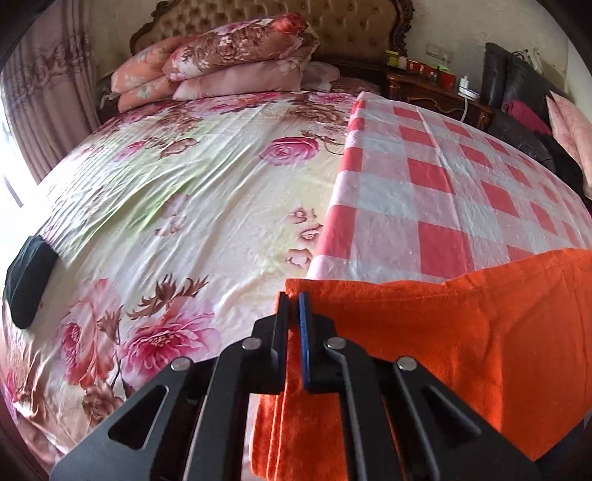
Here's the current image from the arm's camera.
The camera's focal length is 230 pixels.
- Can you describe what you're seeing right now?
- My gripper is at an orange cloth on a bed, with pillows piled by the headboard and a small wooden table and dark seat beyond.
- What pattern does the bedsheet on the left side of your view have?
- It has a pattern of large pink flowers on a pale background.
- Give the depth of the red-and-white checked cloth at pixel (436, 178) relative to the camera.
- Roughly 8.5 inches
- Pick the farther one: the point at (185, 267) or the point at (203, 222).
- The point at (203, 222)
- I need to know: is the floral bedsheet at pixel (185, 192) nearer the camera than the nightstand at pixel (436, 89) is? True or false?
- True
